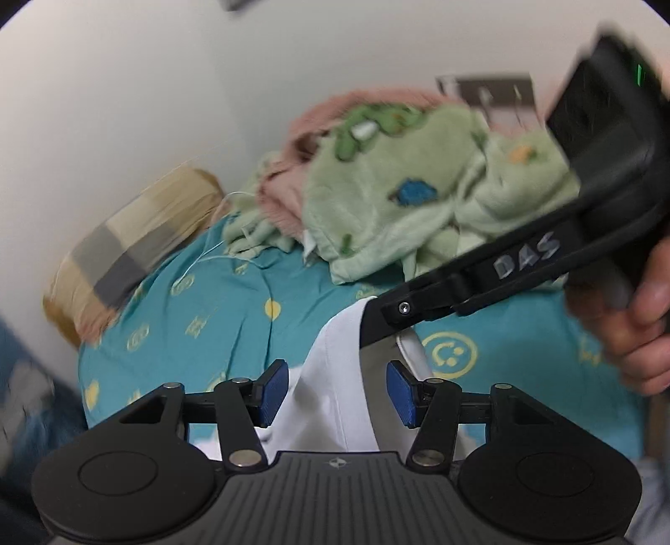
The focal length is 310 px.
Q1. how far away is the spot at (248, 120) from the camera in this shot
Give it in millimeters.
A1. about 1207 mm

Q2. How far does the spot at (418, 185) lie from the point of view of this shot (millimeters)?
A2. about 402 mm

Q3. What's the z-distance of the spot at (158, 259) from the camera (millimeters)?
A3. about 845 mm

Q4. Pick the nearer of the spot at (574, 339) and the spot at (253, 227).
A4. the spot at (574, 339)

